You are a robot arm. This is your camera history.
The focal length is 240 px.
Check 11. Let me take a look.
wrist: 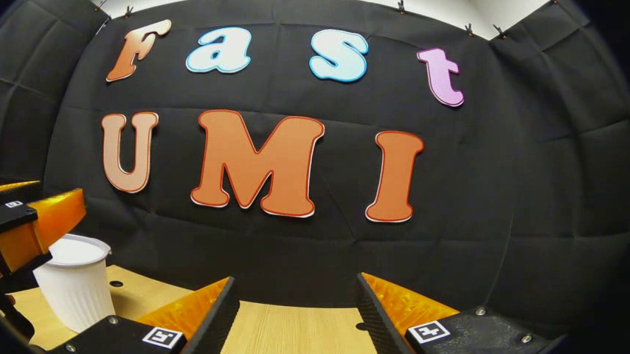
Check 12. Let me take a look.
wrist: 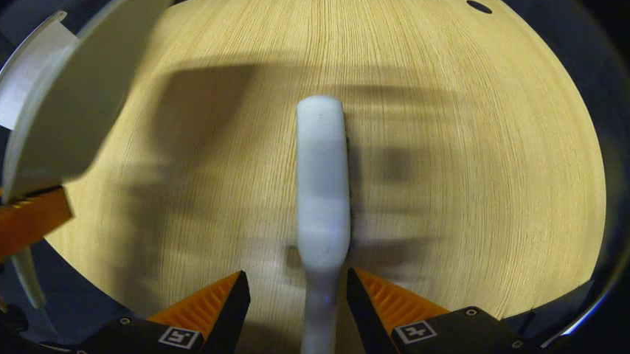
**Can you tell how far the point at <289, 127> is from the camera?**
205 mm.

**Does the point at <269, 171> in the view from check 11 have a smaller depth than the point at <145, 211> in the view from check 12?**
No.

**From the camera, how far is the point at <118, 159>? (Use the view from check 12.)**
227 mm.

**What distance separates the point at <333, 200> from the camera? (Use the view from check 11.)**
715 mm.

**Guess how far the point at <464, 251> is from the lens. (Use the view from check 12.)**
153 mm.

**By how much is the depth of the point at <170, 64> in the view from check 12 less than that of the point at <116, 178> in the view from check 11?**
396 mm.

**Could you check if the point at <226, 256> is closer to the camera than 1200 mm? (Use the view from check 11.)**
Yes.

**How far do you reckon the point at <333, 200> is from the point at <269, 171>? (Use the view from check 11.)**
218 mm.

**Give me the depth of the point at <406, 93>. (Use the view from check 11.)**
727 mm.

